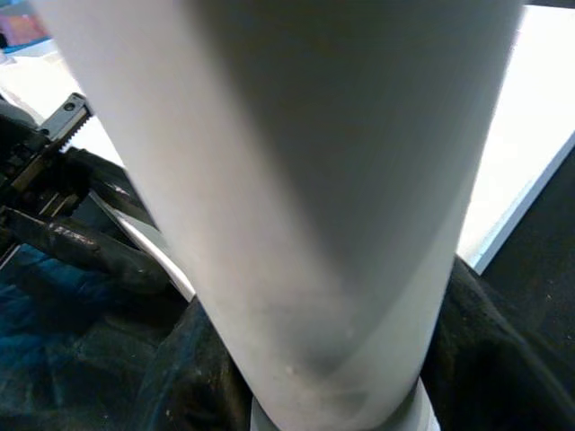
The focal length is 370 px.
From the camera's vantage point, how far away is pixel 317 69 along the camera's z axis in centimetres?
3.6

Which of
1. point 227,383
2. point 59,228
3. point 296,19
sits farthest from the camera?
point 59,228

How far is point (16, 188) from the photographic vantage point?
0.464ft

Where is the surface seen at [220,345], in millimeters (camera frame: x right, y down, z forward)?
(-11, 22, 60)

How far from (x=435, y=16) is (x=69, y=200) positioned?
166 mm

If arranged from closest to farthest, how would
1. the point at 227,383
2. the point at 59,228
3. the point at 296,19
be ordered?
the point at 296,19 → the point at 227,383 → the point at 59,228

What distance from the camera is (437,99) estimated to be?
4.0 cm

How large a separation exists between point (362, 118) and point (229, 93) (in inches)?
0.58

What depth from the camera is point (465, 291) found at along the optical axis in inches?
2.45

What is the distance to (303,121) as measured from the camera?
0.131ft

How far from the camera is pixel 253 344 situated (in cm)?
5.7

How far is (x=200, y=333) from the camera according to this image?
6.1 cm

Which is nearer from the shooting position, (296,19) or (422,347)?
(296,19)

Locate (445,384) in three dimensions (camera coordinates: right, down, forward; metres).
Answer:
(0.027, 0.029, 0.061)

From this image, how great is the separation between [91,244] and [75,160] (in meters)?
0.042

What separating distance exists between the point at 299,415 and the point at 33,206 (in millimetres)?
142

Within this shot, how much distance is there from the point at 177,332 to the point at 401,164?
46 millimetres

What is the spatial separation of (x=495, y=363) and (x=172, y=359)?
51 millimetres

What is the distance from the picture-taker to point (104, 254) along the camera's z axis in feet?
0.446

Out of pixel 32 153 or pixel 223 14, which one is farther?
pixel 32 153

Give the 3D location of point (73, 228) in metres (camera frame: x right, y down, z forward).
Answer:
(-0.085, 0.007, 0.142)

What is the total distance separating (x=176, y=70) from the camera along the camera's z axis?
0.038 meters

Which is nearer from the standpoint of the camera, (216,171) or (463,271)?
(216,171)
